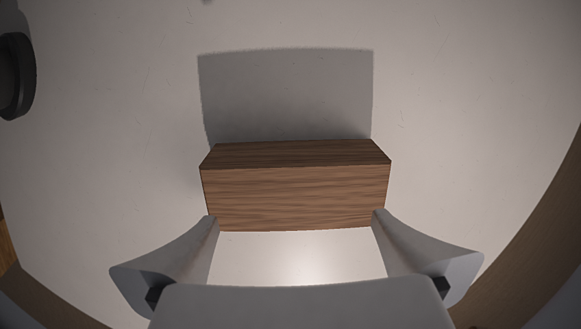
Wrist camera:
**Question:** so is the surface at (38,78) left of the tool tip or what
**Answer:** yes

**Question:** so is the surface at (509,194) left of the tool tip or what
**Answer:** no

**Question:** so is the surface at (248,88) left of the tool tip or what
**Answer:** yes

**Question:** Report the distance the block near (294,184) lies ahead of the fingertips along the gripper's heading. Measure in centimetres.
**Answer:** Approximately 3.3 cm.

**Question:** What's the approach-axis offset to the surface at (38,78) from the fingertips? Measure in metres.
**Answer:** Around 0.076 m forward.

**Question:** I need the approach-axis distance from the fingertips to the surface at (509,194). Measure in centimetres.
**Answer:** Approximately 7.7 cm.

